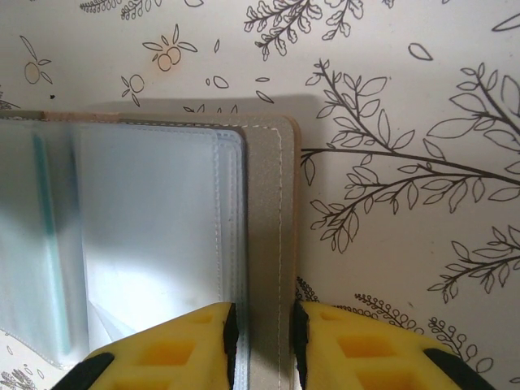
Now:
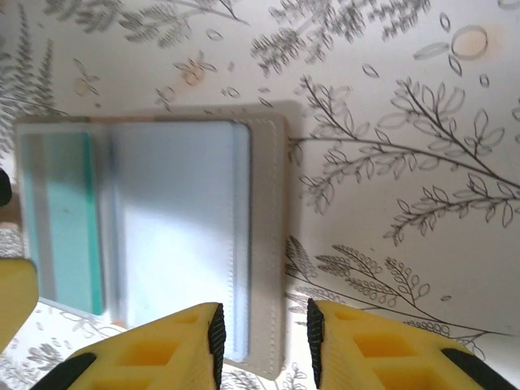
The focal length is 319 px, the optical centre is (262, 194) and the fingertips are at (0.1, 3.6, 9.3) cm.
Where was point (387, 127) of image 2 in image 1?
[442, 138]
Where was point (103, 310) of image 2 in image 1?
[71, 348]
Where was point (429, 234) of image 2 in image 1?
[497, 292]
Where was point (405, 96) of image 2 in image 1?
[475, 92]
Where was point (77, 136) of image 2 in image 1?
[27, 139]
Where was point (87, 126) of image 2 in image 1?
[38, 125]
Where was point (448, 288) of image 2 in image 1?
out of view
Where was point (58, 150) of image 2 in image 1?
[6, 160]
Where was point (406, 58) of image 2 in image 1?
[480, 32]
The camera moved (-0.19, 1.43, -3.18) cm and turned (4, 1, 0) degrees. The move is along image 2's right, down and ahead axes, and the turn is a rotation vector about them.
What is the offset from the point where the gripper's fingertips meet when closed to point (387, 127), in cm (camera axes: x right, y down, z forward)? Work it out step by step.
Match in image 1: (442, 138)
Lens distortion: small
With the camera's turn undone = (442, 138) rotated by (-4, -1, 0) degrees = (433, 161)
Disparity in x = 433 − 387 = 46 px
Pixels from centre = 433 − 262 = 171 px
Depth = (focal length × move right − pixels from centre × move ahead) / disparity = (319 × (-0.19) − 171 × (-3.18)) / 46 = (-60.61 − (-543.78)) / 46 = 483.17 / 46 = 10.5 cm
Right of the camera = (x − centre x) × depth / focal length = (387 − 262) × 10.5 / 319 = 4.1 cm
Down from the camera = (y − centre y) × depth / focal length = (127 − 194) × 10.5 / 319 = -2.2 cm
Offset = (right, down, depth) − fingertips = (4.1, -2.2, 10.5) − (0.1, 3.6, 9.3) = (4.0, -5.8, 1.2) cm
Between the fingers? no
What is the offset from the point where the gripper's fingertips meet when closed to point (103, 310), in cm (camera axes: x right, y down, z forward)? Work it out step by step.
Match in image 1: (71, 348)
Lens distortion: small
With the camera's turn undone = (71, 348) rotated by (-4, -1, 0) degrees = (56, 378)
Disparity in y = 378 − 310 = 68 px
Pixels from centre = 378 − 194 = 184 px
Depth = (focal length × move down − pixels from centre × move ahead) / disparity = (319 × 1.43 − 184 × (-3.18)) / 68 = (456.17 − (-585.12)) / 68 = 1041.29 / 68 = 15.3 cm
Right of the camera = (x − centre x) × depth / focal length = (103 − 262) × 15.3 / 319 = -7.6 cm
Down from the camera = (y − centre y) × depth / focal length = (310 − 194) × 15.3 / 319 = 5.6 cm
Offset = (right, down, depth) − fingertips = (-7.6, 5.6, 15.3) − (0.1, 3.6, 9.3) = (-7.7, 2.0, 6.0) cm
Between the fingers? no
